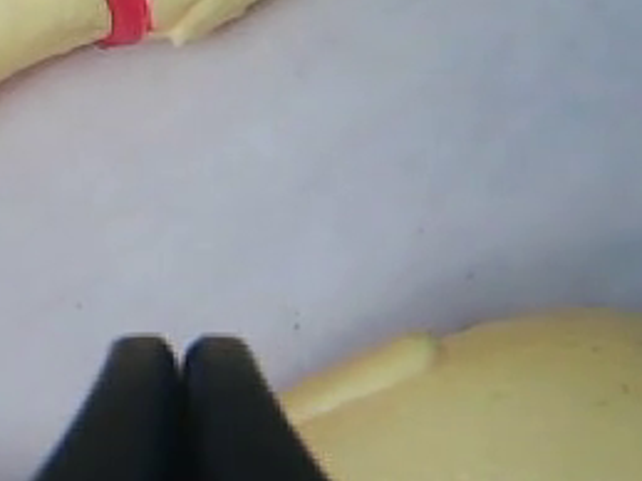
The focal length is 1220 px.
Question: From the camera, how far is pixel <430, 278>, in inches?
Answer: Around 14 inches.

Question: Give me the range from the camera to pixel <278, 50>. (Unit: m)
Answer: Around 0.37 meters.

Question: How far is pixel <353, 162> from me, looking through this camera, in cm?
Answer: Around 37 centimeters.

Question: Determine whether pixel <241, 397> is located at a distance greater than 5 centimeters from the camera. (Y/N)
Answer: Y.

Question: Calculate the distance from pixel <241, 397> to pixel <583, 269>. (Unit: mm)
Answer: Around 278 millimeters.

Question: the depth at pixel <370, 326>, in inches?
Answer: Around 14 inches.

